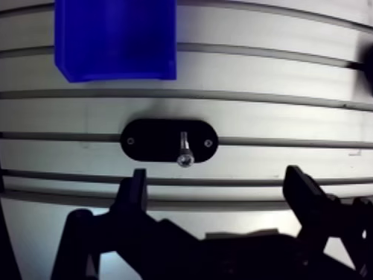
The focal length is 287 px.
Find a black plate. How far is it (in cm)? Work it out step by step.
Location: (146, 140)
Edge pixels: (120, 140), (218, 140)
Size in the image = 218 - 120 = 98 px
True size ≈ 10.4 cm
Distance from the camera = focal length * true size / size in the image = 287 * 10.4 / 98 = 30.5 cm
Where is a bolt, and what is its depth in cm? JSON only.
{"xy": [183, 149], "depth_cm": 26.9}
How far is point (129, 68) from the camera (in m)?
0.28
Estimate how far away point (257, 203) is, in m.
0.33
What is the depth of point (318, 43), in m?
0.28
